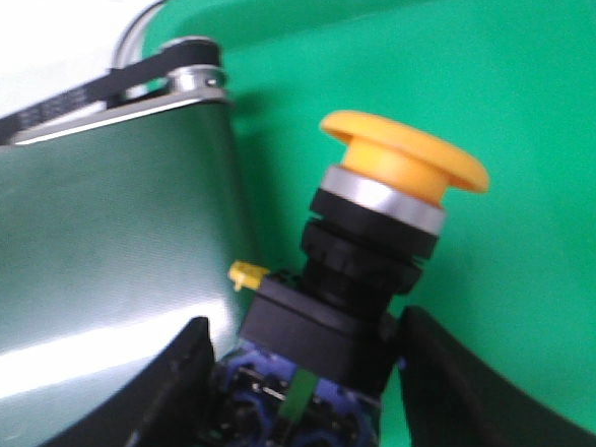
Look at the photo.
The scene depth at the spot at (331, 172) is 11.0 cm.
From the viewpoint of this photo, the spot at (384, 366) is 10.4 cm away.
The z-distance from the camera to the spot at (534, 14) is 27.6 cm.
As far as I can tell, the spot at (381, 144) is 10.5 cm from the camera.
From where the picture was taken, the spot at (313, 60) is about 27.3 cm away.
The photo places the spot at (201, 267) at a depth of 18.5 cm.
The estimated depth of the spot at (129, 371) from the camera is 17.8 cm.
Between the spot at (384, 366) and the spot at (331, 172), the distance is 4.3 cm.
